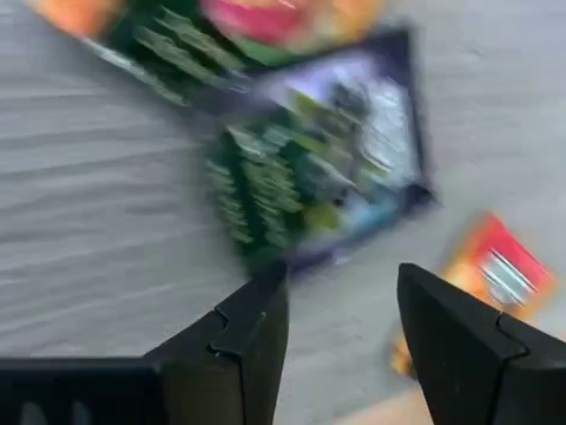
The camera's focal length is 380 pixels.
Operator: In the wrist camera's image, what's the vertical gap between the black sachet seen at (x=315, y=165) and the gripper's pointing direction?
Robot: Up by 28 mm.
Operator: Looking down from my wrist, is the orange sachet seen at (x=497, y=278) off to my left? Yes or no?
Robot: No.
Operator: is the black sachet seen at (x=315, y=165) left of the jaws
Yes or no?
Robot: Yes.
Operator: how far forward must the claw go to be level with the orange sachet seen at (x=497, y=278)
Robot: 63 mm.
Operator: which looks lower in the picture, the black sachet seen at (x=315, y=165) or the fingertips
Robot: The fingertips.
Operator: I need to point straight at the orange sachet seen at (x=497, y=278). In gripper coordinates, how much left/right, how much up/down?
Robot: Right by 75 mm, down by 33 mm.
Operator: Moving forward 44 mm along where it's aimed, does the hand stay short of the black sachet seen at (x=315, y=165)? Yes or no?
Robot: No.
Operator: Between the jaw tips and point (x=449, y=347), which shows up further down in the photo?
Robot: Point (x=449, y=347).
